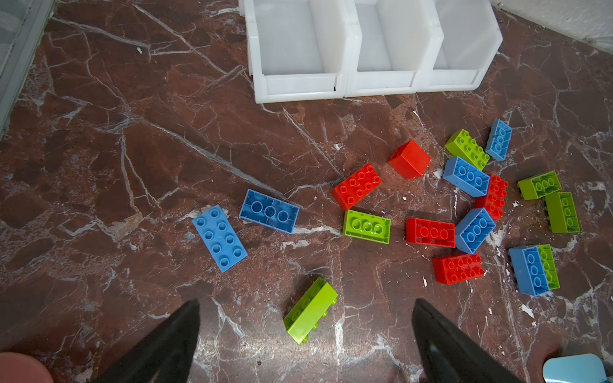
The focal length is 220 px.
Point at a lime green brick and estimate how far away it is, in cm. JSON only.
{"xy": [463, 146], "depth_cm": 34.1}
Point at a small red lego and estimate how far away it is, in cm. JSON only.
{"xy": [409, 160], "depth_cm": 29.9}
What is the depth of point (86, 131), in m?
0.24
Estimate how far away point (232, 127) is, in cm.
28.2
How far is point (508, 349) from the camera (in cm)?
31.7
